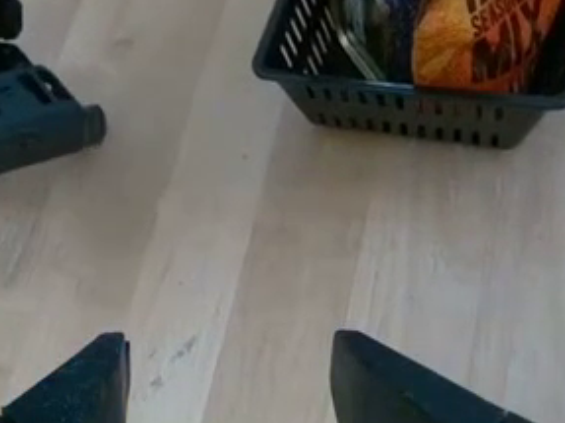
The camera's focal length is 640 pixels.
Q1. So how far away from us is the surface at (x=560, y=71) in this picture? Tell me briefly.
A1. The surface at (x=560, y=71) sits 23.9 cm from the camera.

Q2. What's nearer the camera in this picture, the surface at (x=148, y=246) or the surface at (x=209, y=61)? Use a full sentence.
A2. Between the surface at (x=148, y=246) and the surface at (x=209, y=61), the one that comes first in depth is the surface at (x=148, y=246).

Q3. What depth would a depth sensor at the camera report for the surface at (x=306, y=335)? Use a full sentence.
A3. The distance between the lens and the surface at (x=306, y=335) is 25.6 cm.

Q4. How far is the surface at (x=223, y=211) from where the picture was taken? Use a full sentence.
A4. The surface at (x=223, y=211) appears at a camera distance of 28.9 cm.

